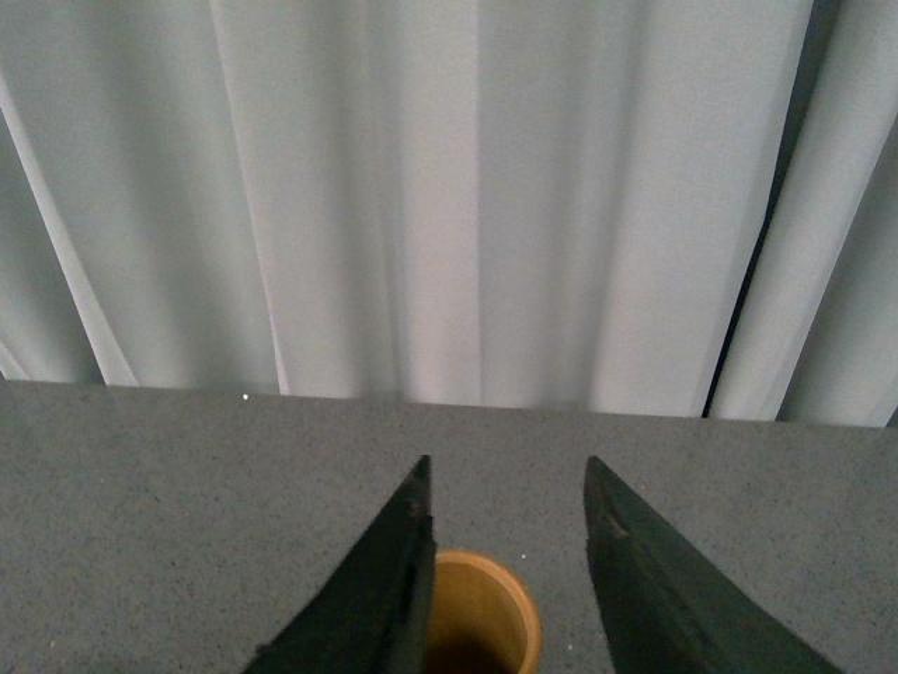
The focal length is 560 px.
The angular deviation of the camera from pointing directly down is 58°.
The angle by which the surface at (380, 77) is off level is 89°.
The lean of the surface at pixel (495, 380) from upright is 2°.
